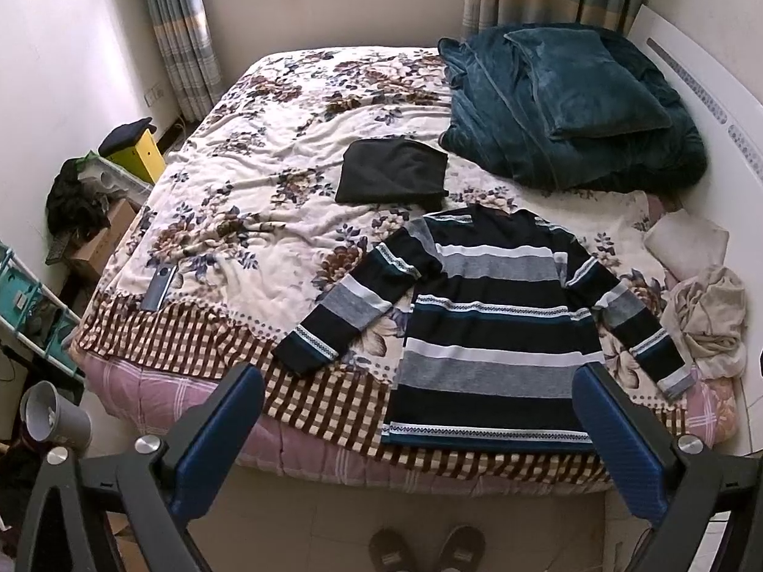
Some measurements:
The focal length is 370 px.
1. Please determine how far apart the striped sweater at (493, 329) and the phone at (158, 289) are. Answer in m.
About 0.810m apart.
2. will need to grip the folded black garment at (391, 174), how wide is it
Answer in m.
0.281m wide.
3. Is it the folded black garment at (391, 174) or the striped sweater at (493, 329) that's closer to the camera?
The striped sweater, by the look of it.
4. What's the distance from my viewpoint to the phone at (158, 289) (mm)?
790mm.
